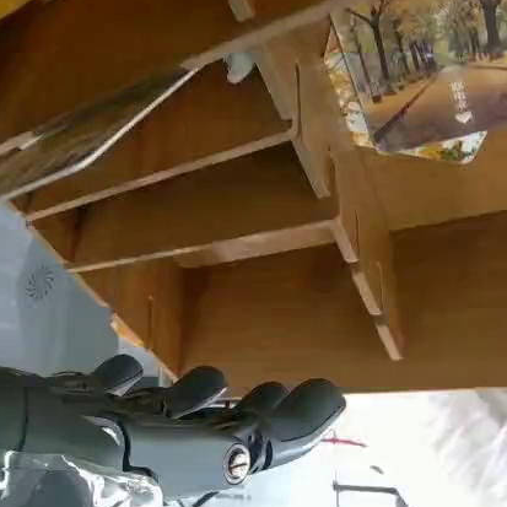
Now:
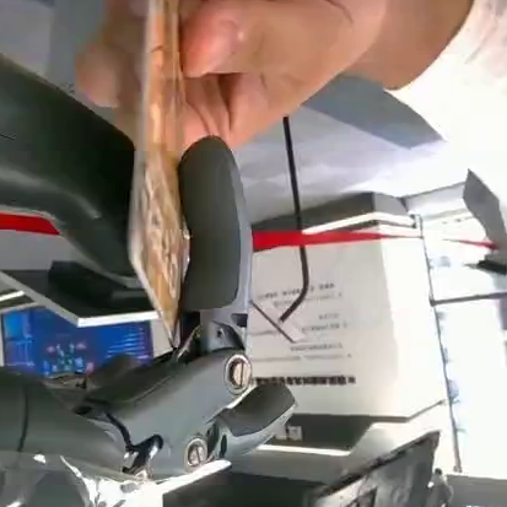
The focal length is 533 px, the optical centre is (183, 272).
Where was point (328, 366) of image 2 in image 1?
out of view
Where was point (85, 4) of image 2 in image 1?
hidden
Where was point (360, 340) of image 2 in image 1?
out of view
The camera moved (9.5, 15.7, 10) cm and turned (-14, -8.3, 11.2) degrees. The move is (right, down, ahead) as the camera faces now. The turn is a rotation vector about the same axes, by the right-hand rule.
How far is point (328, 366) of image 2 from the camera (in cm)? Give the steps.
In image 1: out of view, so can't triangulate
Depth ~ 545.7 cm
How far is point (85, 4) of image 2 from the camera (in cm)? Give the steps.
In image 1: hidden, so can't triangulate
Depth ~ 124.3 cm
